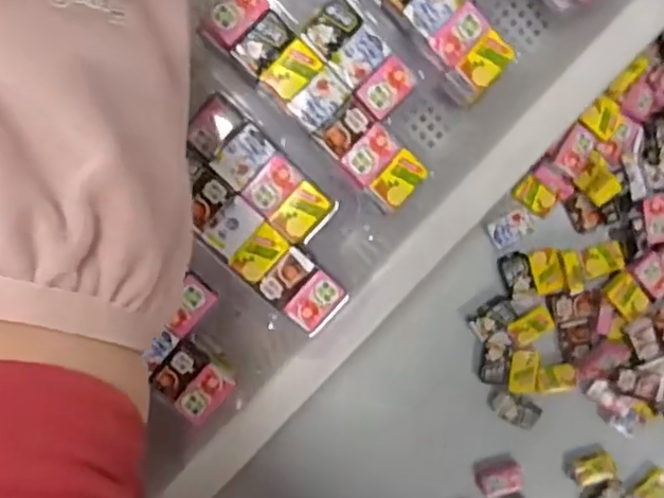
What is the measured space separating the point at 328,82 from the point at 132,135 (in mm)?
138

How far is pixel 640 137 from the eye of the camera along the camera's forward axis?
37.8 centimetres

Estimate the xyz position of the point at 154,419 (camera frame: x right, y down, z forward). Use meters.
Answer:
(-0.086, 0.082, 0.310)

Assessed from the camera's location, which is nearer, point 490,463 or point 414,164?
point 414,164

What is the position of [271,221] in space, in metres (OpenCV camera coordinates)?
(-0.027, -0.012, 0.297)

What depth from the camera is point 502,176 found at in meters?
0.312

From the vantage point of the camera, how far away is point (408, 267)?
1.024 ft

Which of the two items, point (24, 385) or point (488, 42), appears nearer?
point (24, 385)

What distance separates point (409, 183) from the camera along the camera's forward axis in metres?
0.302

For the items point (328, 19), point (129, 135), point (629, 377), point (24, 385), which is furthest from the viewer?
point (629, 377)

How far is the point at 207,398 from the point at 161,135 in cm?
15.0

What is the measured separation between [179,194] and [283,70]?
0.119 m

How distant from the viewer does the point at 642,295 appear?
371 mm

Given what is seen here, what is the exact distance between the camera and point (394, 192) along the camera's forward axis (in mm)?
299

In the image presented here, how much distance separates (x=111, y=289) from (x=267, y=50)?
0.159 m

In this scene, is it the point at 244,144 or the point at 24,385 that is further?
the point at 244,144

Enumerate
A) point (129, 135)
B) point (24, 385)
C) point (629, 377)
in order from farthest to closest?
point (629, 377) > point (129, 135) > point (24, 385)

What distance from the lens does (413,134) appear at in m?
0.349

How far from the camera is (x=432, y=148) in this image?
1.149ft

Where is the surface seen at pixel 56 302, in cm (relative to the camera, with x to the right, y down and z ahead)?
(-6.8, 1.3, 16.0)

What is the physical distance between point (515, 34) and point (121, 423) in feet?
0.933

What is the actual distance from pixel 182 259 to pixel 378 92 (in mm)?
138

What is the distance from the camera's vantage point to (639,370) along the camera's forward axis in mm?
373
